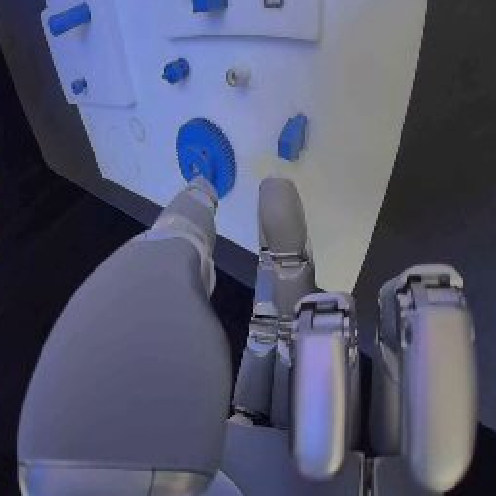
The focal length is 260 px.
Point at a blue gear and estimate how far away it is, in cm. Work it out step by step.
Position in the image: (205, 153)
Opposite edges: (179, 129), (232, 183)
Size in the image = sqrt((232 - 179)^2 + (183 - 129)^2) = 76 px
Physical size: about 5.9 cm
Distance from the camera = focal length * physical size / size in the image = 260 * 5.9 / 76 = 20.2 cm
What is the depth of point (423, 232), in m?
0.142
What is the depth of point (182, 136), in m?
0.208
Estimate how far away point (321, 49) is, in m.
0.118
